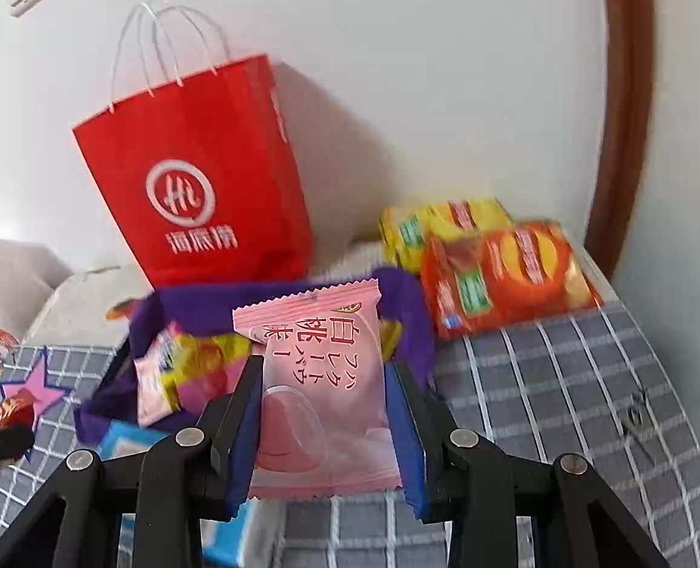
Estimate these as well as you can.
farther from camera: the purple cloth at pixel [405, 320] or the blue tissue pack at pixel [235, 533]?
the purple cloth

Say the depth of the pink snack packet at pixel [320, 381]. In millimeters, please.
109 millimeters

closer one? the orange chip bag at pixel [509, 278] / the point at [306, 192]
the orange chip bag at pixel [509, 278]

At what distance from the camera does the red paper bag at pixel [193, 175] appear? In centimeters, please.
35.8 centimeters

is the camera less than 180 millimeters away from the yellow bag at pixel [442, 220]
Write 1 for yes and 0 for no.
0

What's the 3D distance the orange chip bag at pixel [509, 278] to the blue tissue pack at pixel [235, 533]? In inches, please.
12.9 inches

